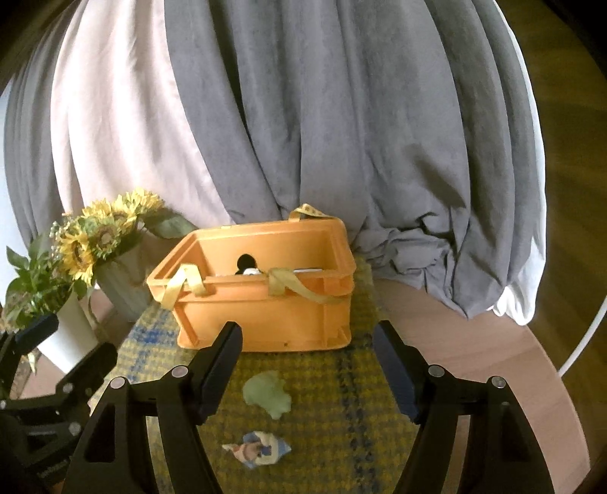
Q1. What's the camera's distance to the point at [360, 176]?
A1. Roughly 0.410 metres

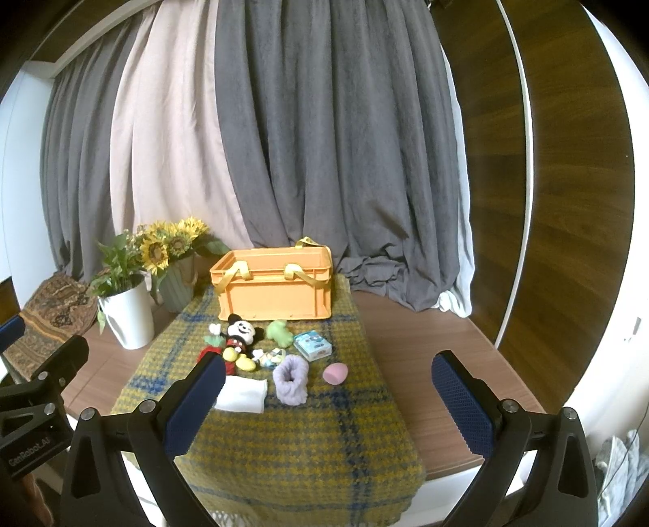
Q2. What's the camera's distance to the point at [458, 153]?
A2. Roughly 0.542 metres

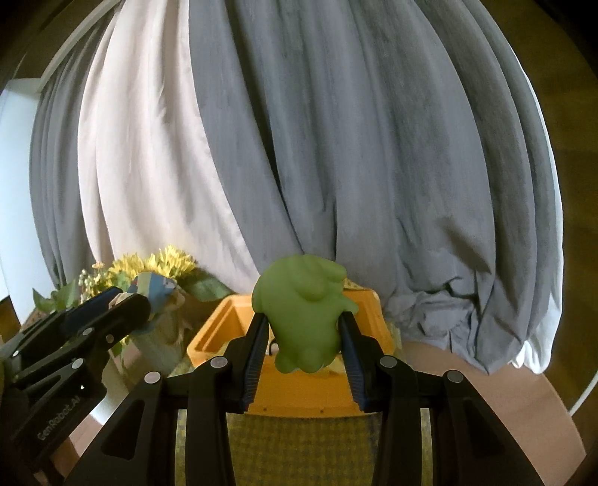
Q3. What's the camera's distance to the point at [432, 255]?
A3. Roughly 0.406 metres

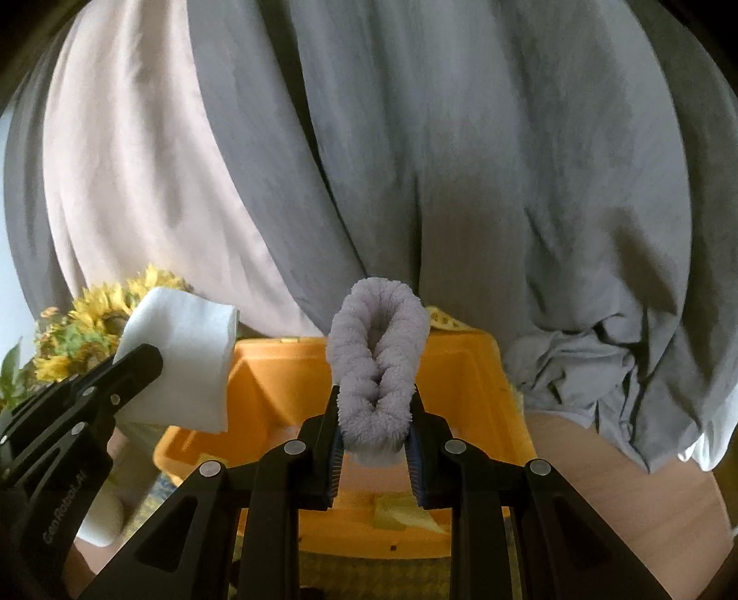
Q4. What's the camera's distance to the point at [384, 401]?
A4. Roughly 0.093 metres

